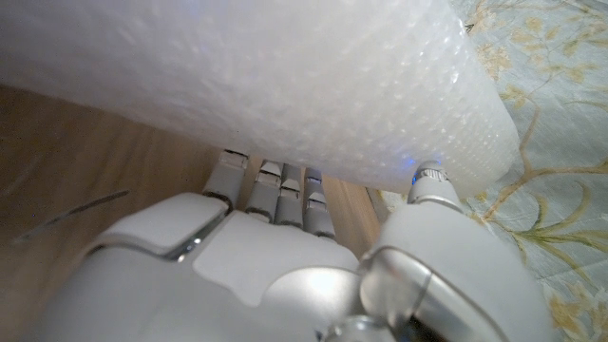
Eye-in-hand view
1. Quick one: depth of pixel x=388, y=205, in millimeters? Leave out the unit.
475
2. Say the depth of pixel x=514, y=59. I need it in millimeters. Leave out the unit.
408
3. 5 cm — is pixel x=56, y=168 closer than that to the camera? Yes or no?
no
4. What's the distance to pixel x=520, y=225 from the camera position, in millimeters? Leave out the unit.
343
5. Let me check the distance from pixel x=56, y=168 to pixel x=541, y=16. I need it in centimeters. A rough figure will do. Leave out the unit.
71
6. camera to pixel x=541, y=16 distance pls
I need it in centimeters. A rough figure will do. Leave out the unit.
41
